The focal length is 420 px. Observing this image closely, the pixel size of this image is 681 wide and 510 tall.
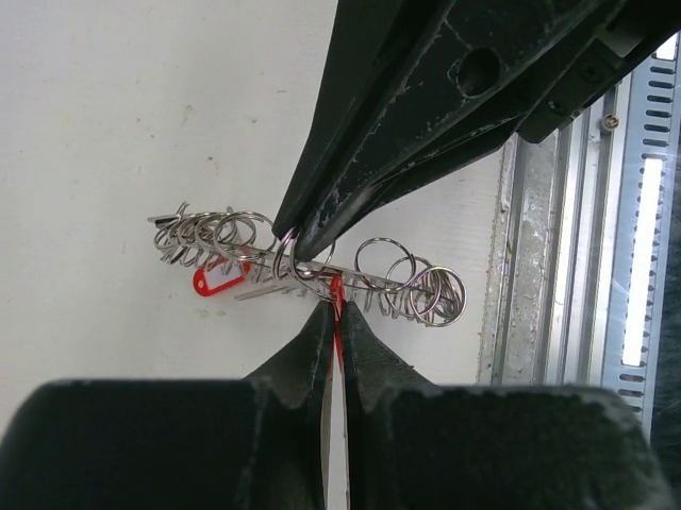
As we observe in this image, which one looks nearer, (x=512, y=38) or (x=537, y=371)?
(x=512, y=38)

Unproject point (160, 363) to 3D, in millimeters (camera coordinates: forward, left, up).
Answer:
(302, 132, -76)

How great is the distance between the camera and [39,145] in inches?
12.26

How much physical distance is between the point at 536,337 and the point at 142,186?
0.311m

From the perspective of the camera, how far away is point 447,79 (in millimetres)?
82

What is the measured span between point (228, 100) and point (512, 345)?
276mm

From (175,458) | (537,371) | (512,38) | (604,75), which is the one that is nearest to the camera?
(175,458)

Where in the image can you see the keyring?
(408, 282)

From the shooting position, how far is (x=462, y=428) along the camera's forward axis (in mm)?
32

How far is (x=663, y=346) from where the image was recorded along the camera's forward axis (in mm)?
298

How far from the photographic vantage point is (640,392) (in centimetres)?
29.7

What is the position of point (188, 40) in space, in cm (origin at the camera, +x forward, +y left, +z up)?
(31.2, 11.5, 16.5)

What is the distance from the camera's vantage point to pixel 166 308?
30.4 cm

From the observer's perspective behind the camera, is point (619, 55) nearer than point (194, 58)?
Yes

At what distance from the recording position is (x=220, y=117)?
309 mm

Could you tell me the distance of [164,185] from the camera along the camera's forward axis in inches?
12.13

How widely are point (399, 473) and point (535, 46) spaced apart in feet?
0.232

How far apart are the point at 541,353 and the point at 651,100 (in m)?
0.206
